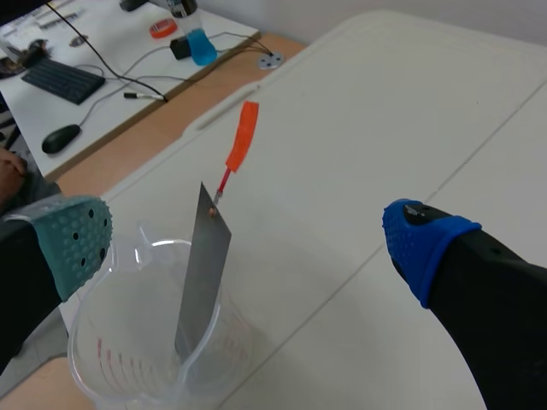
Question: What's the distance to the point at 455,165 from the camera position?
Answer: 29.5 cm from the camera.

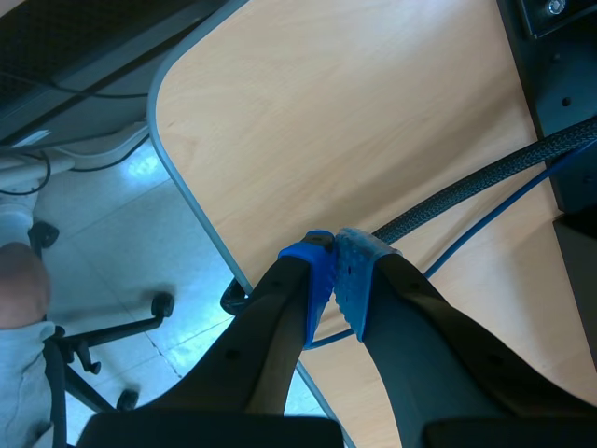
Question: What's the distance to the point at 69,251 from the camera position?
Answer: 101.2 cm from the camera.

